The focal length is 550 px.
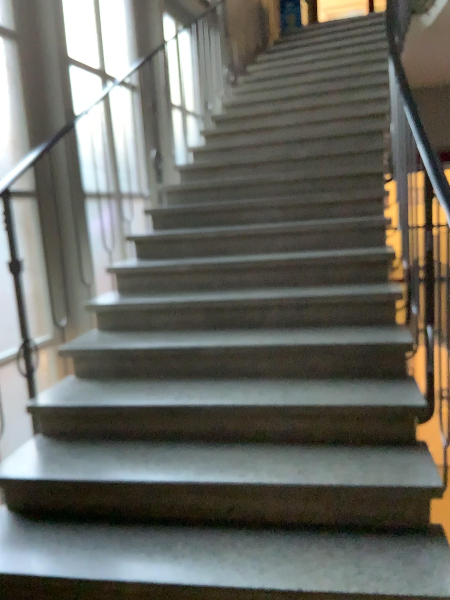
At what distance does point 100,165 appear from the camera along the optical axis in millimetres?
3424

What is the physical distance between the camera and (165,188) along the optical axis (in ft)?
13.6

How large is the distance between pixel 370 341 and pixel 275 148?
2.32 metres

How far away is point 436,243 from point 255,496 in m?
1.09

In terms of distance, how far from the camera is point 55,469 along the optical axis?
6.70ft

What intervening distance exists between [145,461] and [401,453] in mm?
924

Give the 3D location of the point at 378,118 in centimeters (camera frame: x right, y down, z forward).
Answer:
(113, -133, 397)

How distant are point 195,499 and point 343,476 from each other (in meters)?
0.51

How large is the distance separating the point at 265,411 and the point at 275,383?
9.4 inches

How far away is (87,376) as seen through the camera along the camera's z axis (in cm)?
259

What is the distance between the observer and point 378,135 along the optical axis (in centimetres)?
378

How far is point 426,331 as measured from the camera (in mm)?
2027

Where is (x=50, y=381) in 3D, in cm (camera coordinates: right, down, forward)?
(-90, 42, 283)

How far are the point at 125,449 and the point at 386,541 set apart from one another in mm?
1012

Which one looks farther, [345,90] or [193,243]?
[345,90]

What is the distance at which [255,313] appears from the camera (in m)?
2.70

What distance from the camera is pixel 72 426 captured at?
232cm

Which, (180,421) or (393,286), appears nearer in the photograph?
(180,421)

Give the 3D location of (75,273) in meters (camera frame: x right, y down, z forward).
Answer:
(-0.86, -0.15, 3.15)

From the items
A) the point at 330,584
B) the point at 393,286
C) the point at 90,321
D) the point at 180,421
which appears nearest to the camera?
the point at 330,584

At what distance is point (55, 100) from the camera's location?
3.21m

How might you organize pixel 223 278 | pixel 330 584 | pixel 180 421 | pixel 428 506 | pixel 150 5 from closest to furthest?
pixel 330 584, pixel 428 506, pixel 180 421, pixel 223 278, pixel 150 5
